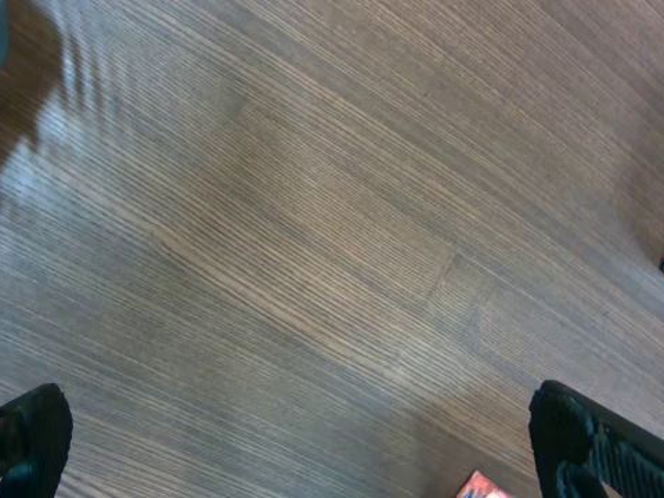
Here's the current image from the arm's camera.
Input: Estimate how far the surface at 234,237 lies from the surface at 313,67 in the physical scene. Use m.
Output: 0.114 metres
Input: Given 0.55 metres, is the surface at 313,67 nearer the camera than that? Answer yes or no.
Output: yes
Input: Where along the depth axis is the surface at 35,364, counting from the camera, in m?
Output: 0.220 metres
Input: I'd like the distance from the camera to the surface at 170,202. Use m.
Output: 0.244 metres
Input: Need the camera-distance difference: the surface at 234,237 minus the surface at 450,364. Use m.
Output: -0.043 metres
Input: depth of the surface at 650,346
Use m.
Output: 0.354 metres
